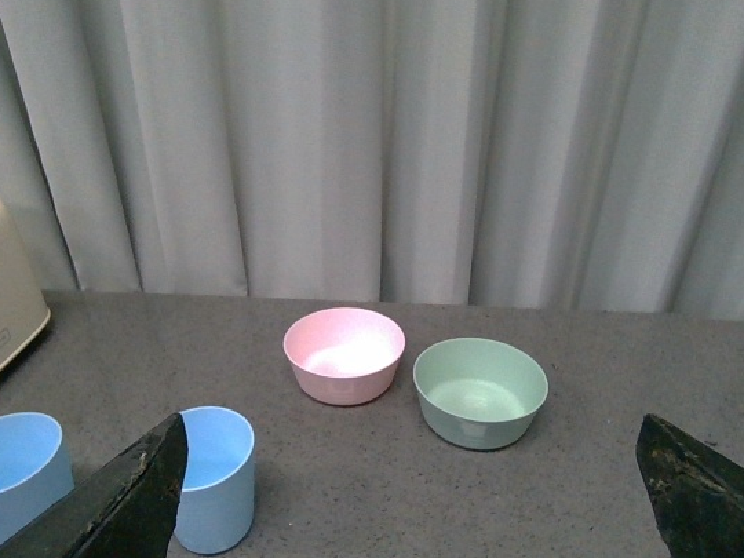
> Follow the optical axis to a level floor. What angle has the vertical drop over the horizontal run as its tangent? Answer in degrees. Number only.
28
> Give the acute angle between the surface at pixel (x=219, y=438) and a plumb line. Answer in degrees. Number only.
7
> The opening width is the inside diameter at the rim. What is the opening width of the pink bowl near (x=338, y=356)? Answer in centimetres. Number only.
11.5
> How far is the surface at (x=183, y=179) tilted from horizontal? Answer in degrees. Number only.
83
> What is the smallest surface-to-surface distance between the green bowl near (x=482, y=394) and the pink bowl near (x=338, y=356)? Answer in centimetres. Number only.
1.8
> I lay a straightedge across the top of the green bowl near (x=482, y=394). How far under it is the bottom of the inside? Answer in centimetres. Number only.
4.5
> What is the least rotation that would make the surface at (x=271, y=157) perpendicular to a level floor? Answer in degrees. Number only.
4
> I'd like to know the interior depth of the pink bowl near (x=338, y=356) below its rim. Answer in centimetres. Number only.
4.4
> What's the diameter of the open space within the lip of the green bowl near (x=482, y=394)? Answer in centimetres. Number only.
11.3
